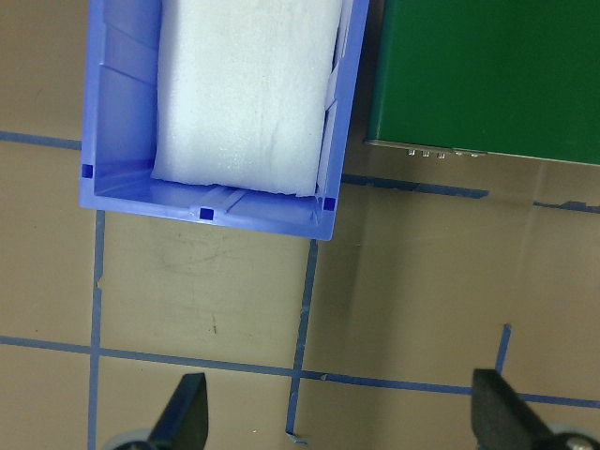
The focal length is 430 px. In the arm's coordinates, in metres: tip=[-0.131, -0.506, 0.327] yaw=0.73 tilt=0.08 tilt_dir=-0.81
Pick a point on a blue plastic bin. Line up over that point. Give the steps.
Blue plastic bin: pixel (119, 114)
Spot straight below the gripper: (312, 224)
Gap right in the image ~ -0.162 m
Gap up in the image ~ 0.114 m
Image right, in the arm's axes = (cos(yaw), sin(yaw)) = (cos(0.73), sin(0.73)) = (0.745, 0.667)
Image up, in the arm's axes = (-sin(yaw), cos(yaw)) = (-0.667, 0.745)
Move = gap right * image right + gap up * image up = -0.162 * (0.745, 0.667) + 0.114 * (-0.667, 0.745) = (-0.197, -0.023) m
New position = tip + move = (-0.131, -0.506) + (-0.197, -0.023) = (-0.328, -0.529) m
Length of the move = sqrt((-0.197)**2 + (-0.023)**2) = 0.198 m
Lined up to begin with (within 0.02 m)? 0.198 >= 0.02, so no
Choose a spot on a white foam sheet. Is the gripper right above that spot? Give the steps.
White foam sheet: pixel (245, 65)
Spot straight below the gripper: (312, 224)
Gap right in the image ~ -0.065 m
Gap up in the image ~ 0.164 m
Image right, in the arm's axes = (cos(yaw), sin(yaw)) = (cos(0.73), sin(0.73)) = (0.745, 0.667)
Image up, in the arm's axes = (-sin(yaw), cos(yaw)) = (-0.667, 0.745)
Move = gap right * image right + gap up * image up = -0.065 * (0.745, 0.667) + 0.164 * (-0.667, 0.745) = (-0.158, 0.079) m
New position = tip + move = (-0.131, -0.506) + (-0.158, 0.079) = (-0.289, -0.427) m
Length of the move = sqrt((-0.158)**2 + 0.079**2) = 0.177 m
Lined up (within 0.02 m)? 0.177 >= 0.02, so no
